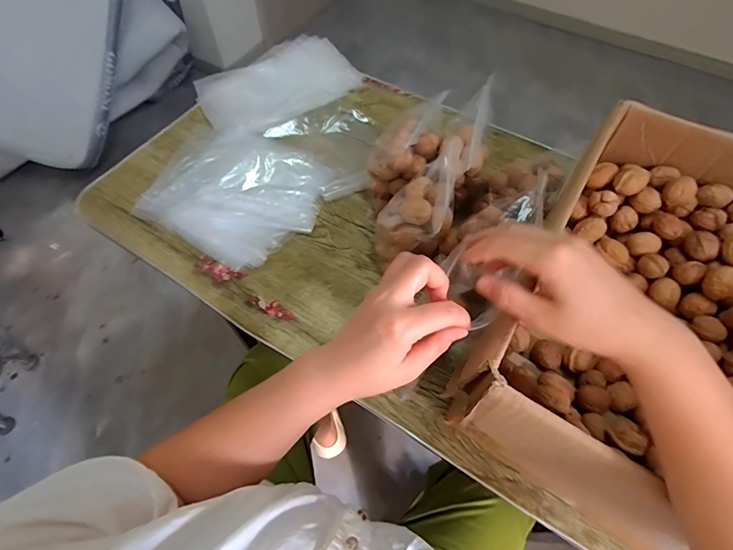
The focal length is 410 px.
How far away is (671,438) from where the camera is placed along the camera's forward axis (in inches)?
10.10

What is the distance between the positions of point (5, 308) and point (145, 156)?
130.5 centimetres

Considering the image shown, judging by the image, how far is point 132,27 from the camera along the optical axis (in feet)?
4.878

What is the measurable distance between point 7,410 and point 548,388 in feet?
5.230

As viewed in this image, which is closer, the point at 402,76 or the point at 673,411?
the point at 673,411

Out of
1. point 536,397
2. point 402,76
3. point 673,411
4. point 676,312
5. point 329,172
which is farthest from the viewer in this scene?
point 402,76

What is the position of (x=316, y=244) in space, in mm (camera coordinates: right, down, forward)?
(-74, -45, 609)

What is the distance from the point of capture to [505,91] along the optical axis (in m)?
2.311

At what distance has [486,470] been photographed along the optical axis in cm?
45.1

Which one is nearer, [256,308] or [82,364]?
[256,308]

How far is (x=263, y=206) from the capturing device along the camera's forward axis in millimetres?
638

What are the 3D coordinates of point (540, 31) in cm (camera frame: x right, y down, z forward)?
(89.0, -124.6, 209.4)

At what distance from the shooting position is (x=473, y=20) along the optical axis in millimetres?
2159

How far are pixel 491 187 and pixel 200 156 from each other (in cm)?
48.1

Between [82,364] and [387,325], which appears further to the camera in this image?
[82,364]

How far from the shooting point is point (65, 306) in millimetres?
1475

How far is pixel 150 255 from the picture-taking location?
0.601 m

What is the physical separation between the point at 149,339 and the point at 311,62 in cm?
107.2

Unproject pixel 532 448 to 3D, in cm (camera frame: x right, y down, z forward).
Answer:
(13.9, 14.5, 34.1)

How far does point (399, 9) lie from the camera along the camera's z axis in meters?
2.074

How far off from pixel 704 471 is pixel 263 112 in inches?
29.31

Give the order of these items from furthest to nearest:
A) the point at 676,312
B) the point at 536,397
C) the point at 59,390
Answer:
the point at 59,390 → the point at 676,312 → the point at 536,397

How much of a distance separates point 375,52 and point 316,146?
170.5 cm
